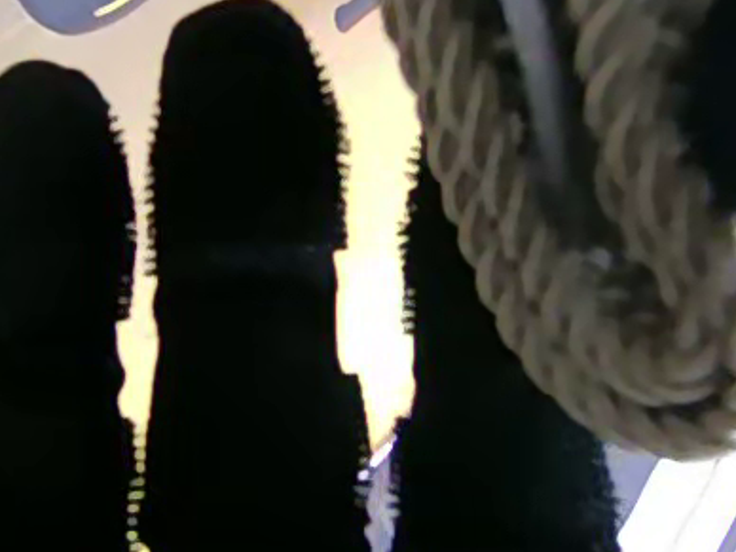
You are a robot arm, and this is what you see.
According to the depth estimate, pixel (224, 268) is 4 inches from the camera.
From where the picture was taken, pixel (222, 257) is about 4 inches away.
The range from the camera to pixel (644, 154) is 3 inches.
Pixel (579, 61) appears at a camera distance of 3 inches.
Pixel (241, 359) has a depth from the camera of 4 inches.
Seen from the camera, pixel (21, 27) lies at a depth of 14 inches.
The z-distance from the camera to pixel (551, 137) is 4 inches.
